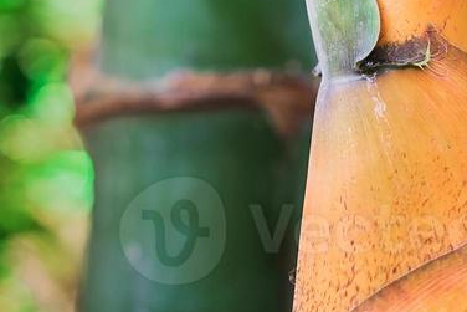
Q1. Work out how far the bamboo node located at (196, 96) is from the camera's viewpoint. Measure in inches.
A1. about 33.0 in

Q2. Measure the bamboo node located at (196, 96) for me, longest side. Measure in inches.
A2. about 4.3 in

